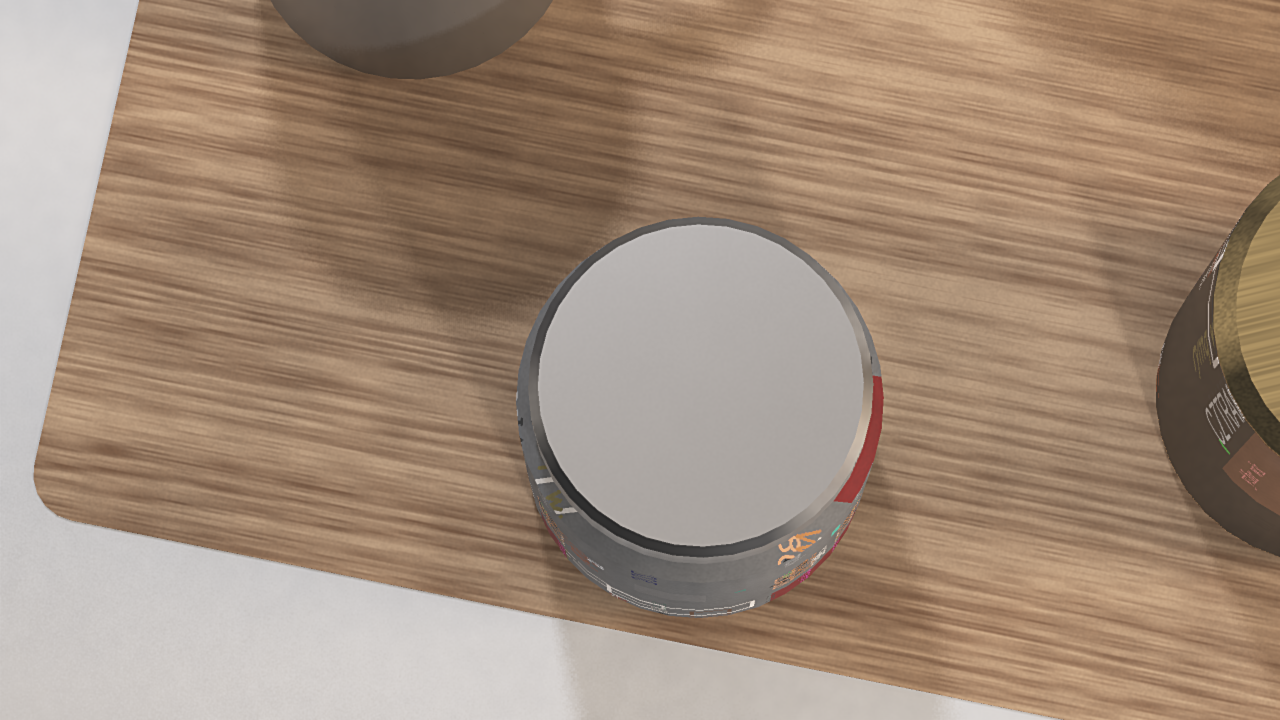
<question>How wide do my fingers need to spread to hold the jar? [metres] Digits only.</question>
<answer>0.074</answer>
